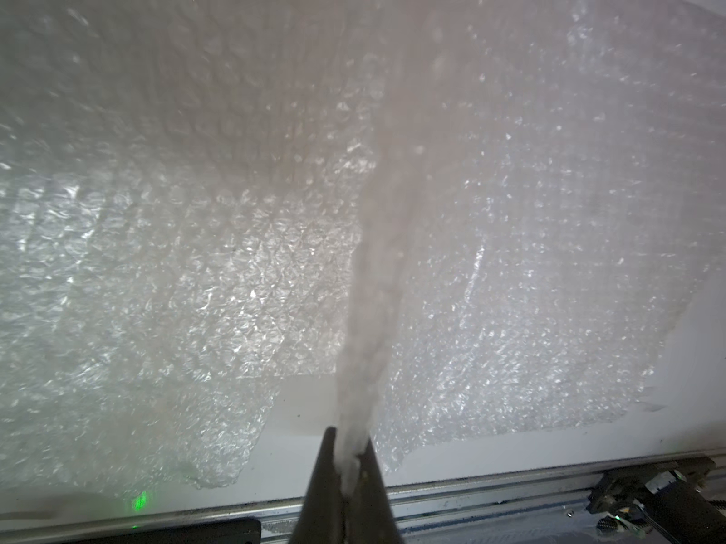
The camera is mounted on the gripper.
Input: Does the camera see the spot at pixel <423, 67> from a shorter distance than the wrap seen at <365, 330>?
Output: yes
